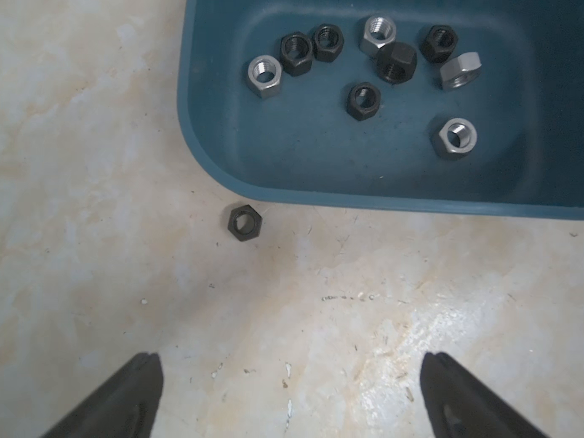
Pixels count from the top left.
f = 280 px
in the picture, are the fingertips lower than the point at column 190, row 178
Yes.
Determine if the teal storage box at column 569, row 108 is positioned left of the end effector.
no
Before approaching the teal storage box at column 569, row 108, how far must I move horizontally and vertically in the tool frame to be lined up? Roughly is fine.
18 centimetres right, then 5 centimetres up.
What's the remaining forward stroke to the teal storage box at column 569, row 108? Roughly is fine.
Approx. 12 centimetres.
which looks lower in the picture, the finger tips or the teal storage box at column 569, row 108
The finger tips.
